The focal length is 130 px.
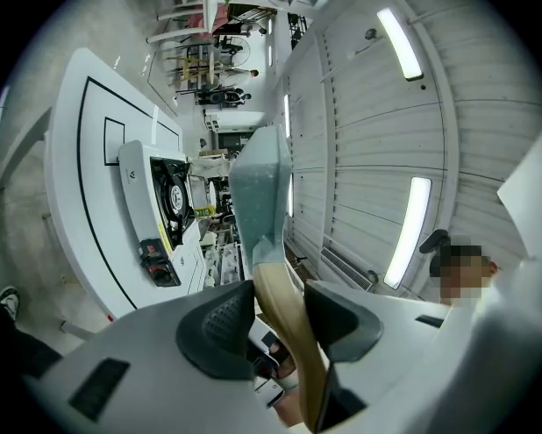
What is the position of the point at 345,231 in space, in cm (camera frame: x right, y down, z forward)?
(144.7, 27.5, 236.5)

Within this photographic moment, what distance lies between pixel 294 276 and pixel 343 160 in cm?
234.2

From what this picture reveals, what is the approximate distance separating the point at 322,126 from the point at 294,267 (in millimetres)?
3247

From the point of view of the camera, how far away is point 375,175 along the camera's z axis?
1.592 metres

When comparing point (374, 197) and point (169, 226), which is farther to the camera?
point (374, 197)

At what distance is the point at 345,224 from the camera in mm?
2350

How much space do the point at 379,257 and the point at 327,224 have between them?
122.3 cm

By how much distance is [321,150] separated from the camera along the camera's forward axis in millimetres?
2688

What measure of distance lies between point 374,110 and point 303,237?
11.513 feet

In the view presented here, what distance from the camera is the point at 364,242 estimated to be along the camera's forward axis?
1.928 meters

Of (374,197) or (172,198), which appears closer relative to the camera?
(172,198)

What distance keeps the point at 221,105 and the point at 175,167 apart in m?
5.366

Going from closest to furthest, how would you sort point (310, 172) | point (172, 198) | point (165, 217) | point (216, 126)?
point (165, 217) < point (172, 198) < point (310, 172) < point (216, 126)

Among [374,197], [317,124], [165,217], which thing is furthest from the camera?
[317,124]

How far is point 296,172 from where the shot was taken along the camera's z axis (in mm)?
3939

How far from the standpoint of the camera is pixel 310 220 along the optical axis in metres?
3.563

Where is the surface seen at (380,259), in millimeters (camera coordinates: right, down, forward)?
(1688, 671, 1634)

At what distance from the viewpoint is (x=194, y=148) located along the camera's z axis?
10.310ft

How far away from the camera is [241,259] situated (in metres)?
2.871

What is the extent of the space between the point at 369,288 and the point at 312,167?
9.362ft

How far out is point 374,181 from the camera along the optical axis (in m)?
1.637

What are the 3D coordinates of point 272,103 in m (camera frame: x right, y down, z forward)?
(0.009, -4.430, 4.205)

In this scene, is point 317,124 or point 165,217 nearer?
point 165,217
